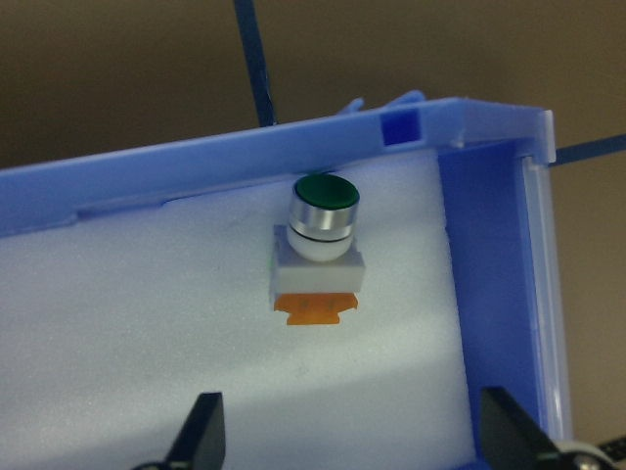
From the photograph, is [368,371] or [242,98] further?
[368,371]

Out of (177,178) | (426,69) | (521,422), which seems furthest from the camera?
(426,69)

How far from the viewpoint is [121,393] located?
24.1 cm

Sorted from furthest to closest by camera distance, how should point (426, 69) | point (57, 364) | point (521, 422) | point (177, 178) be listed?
point (426, 69)
point (57, 364)
point (177, 178)
point (521, 422)

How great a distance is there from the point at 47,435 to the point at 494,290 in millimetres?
249

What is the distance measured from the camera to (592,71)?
0.276 m

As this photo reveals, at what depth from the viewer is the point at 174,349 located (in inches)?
9.60

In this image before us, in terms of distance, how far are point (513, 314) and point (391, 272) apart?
0.067 metres

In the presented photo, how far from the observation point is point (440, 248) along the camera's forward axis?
266 mm

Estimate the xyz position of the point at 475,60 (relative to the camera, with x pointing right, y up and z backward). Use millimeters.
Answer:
(92, 101, -262)

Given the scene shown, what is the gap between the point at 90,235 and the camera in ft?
0.758

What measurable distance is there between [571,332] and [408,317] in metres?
0.116

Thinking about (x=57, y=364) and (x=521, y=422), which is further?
(x=57, y=364)

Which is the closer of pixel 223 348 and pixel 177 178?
pixel 177 178

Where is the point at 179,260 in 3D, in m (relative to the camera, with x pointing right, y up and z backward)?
(-0.073, -0.014, -0.240)

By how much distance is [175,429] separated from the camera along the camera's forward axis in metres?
0.249

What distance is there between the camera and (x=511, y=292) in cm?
23.4

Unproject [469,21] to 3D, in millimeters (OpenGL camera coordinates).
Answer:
(87, 122, -258)

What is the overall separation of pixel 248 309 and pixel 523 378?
15.1 centimetres

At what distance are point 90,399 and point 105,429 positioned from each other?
0.018 m

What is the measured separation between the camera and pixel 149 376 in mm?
243

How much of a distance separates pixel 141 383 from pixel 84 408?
3.1cm

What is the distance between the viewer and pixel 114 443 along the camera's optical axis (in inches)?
9.58
